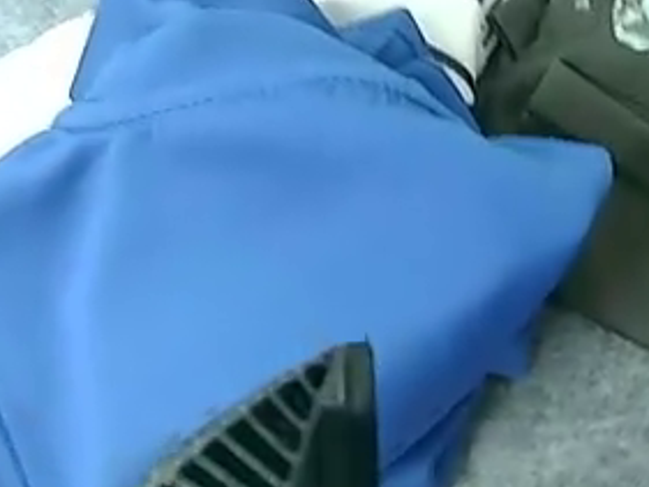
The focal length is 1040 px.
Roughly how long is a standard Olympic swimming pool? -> A standard Olympic swimming pool is 50 metres long.
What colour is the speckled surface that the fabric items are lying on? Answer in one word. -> Grey
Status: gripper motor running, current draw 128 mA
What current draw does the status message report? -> 128 mA
Need depth of pixel [370, 35] from the camera. Measure in centimeters. -> 27.9 cm
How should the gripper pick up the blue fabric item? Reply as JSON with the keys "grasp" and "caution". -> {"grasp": "pinch a fold or raised edge of the fabric", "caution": "lift slowly so it does not snag or drag other items"}
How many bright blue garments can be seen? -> There is one bright blue garment.
